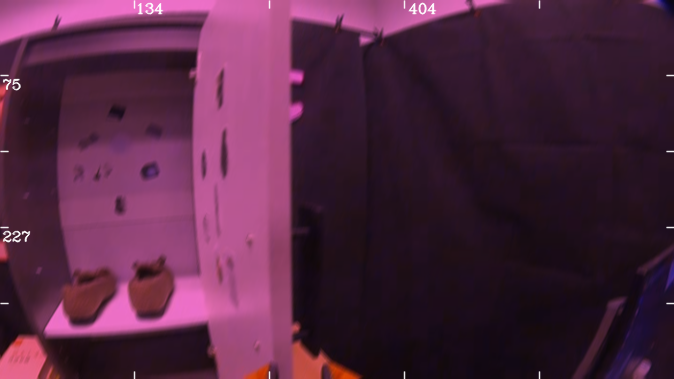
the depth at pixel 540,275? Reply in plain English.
Pixel 540,275 has a depth from the camera of 27.5 inches.
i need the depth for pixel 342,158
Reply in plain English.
From where the picture was taken, pixel 342,158 is about 44.8 inches away.
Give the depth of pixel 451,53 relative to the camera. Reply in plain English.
From the lens, pixel 451,53 is about 36.9 inches away.
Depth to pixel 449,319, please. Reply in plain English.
The image puts pixel 449,319 at a depth of 35.3 inches.
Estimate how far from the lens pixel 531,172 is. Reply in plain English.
Along the camera's viewing axis, pixel 531,172 is 29.4 inches out.
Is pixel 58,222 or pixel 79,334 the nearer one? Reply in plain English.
For pixel 58,222 versus pixel 79,334, closer to the camera is pixel 79,334.
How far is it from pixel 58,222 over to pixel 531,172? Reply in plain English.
Straight-line distance, pixel 58,222 to pixel 531,172: 47.4 inches.
